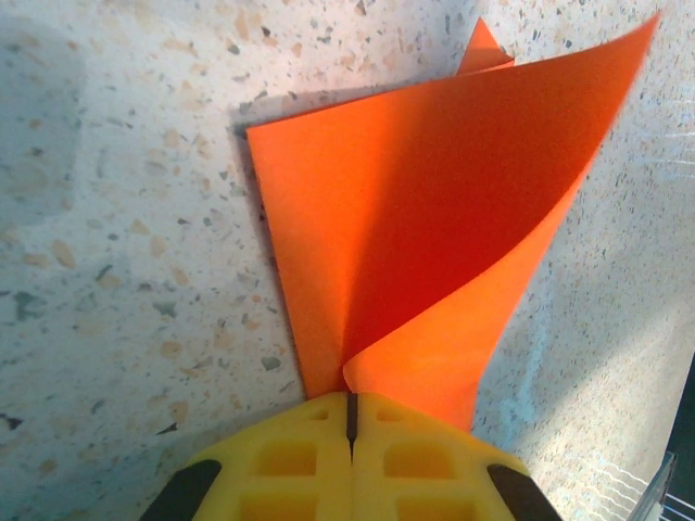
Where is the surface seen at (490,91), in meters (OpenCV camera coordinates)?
(0.031, -0.036, 0.090)

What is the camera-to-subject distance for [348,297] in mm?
86

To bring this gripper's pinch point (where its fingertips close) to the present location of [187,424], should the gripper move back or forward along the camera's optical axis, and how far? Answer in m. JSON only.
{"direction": "back", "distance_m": 0.023}

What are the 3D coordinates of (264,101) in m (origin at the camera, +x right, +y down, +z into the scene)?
(-0.013, -0.025, 0.066)

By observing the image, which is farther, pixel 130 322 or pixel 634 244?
pixel 634 244

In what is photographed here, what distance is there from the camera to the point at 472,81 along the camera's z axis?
88 mm

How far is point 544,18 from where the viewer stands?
11.5 cm

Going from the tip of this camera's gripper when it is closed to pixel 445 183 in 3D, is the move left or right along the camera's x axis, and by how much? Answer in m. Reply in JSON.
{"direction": "right", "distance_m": 0.020}

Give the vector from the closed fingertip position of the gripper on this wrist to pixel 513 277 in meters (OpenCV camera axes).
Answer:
(0.048, -0.029, 0.032)

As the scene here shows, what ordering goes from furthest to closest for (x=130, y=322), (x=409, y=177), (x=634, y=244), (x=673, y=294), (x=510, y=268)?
1. (x=673, y=294)
2. (x=634, y=244)
3. (x=510, y=268)
4. (x=409, y=177)
5. (x=130, y=322)

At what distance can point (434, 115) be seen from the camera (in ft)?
0.28

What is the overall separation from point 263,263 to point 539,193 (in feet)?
0.22

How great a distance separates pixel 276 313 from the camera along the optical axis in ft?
0.25

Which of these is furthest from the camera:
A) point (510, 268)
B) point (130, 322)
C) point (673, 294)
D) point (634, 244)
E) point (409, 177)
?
point (673, 294)

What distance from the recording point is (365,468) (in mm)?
61

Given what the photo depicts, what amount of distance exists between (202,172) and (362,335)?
0.05 metres

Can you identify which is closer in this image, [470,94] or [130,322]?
[130,322]

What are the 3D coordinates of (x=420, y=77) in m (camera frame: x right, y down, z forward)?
(0.015, -0.038, 0.088)

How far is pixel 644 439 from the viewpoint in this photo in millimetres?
381

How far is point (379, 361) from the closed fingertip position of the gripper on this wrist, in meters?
0.01

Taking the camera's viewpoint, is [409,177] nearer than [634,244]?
Yes

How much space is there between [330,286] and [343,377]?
2.1cm

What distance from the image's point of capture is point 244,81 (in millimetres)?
64

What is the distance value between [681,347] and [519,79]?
1.449 ft

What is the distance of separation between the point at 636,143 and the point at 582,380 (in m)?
0.12

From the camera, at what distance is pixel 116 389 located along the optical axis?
0.06 m

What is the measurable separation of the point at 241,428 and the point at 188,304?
0.091 feet
